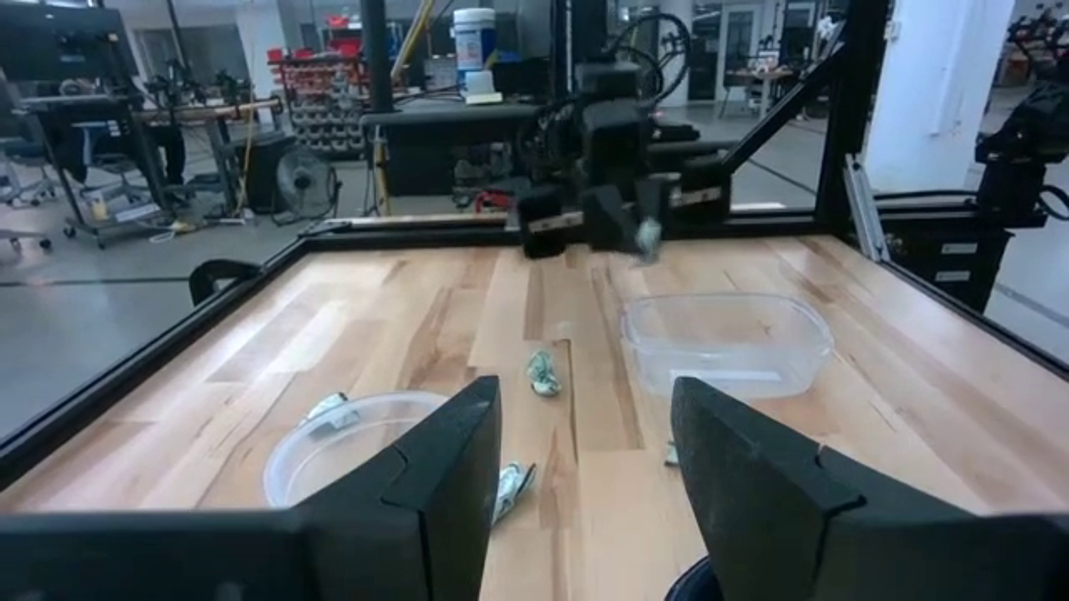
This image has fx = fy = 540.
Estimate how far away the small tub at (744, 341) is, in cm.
42.8
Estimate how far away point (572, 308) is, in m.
0.52
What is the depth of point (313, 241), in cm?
70.8
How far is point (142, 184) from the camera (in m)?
3.39
